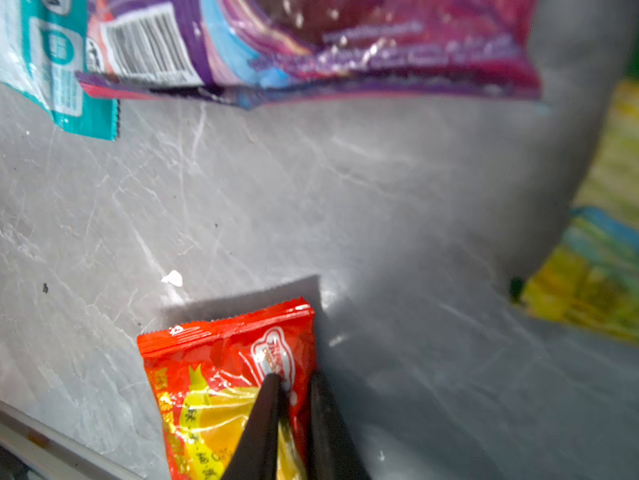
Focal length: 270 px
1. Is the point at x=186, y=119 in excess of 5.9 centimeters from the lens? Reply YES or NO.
YES
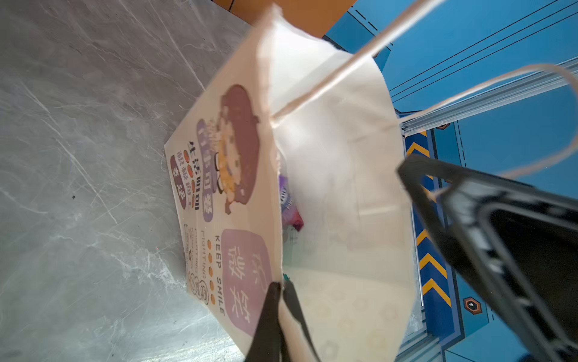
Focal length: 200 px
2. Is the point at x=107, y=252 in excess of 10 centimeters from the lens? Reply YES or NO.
YES
